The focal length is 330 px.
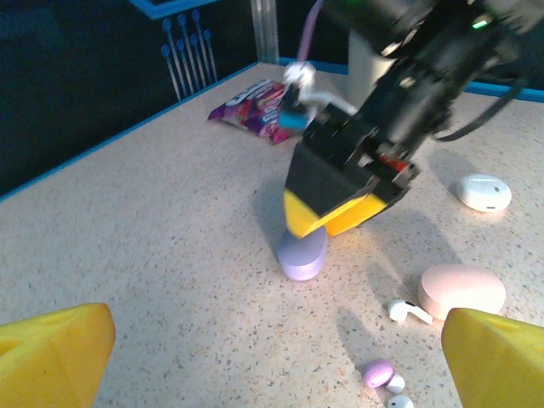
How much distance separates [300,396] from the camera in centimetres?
22.1

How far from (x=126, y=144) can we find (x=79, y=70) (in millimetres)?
125

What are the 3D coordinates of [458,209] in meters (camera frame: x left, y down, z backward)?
(-0.194, 0.006, -0.342)

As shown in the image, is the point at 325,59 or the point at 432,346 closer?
the point at 432,346

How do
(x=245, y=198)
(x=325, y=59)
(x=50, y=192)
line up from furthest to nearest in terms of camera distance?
(x=325, y=59), (x=50, y=192), (x=245, y=198)

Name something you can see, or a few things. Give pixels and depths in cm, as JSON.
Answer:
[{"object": "pink case", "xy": [461, 291], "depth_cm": 24.2}, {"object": "white case", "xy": [484, 192], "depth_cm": 33.0}, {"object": "lilac earbud", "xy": [378, 372], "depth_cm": 21.5}, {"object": "white earbud", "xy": [407, 308], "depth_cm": 25.0}]

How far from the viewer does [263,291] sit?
0.942ft

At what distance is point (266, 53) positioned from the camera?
800 mm

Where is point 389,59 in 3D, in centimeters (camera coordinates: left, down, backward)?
(-8.9, -10.9, -24.9)

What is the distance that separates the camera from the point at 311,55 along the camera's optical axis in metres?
0.770

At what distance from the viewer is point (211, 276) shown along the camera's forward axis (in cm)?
30.5

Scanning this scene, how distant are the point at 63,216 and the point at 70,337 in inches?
14.80

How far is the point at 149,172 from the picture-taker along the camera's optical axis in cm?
45.1

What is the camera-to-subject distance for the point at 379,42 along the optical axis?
0.237 meters

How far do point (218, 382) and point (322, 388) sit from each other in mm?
73

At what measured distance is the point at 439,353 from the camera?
23.4 centimetres

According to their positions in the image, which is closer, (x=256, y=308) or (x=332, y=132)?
(x=332, y=132)

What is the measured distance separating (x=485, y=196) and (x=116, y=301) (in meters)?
0.366
